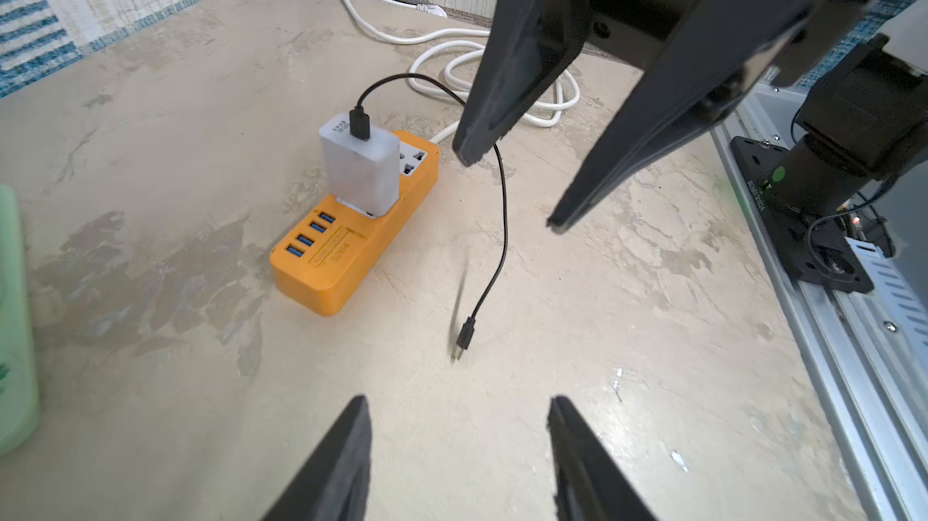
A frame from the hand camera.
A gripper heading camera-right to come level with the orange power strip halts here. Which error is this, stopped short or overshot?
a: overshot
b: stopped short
a
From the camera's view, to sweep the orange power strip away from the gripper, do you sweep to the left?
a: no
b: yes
b
